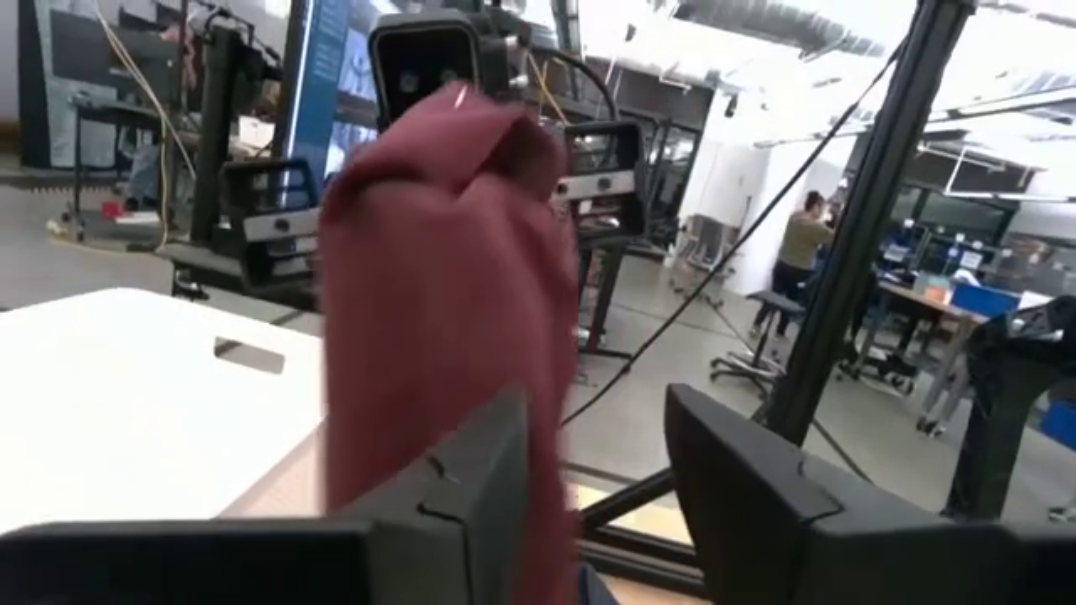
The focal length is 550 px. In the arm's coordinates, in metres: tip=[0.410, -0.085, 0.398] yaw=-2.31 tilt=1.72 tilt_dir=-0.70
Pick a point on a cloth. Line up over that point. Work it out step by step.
Cloth: at (443, 241)
Where the gripper would land: (559, 514)
Error right in the image ≈ -0.040 m
Error up in the image ≈ 0.018 m
Image right, in the arm's axes = (cos(yaw), sin(yaw)) = (cos(-2.31), sin(-2.31)) = (-0.674, -0.739)
Image up, in the arm's axes = (-sin(yaw), cos(yaw)) = (0.739, -0.674)
Move = error right × image right + error up × image up = -0.040 × (-0.674, -0.739) + 0.018 × (0.739, -0.674) = (0.040, 0.017) m
Goal = tip + move = (0.410, -0.085) + (0.040, 0.017) = (0.450, -0.068) m
Length of the move = √(0.040² + 0.017²) = 0.043 m
Lined up before moving (within 0.02 m)? 0.043 ≥ 0.02, so no
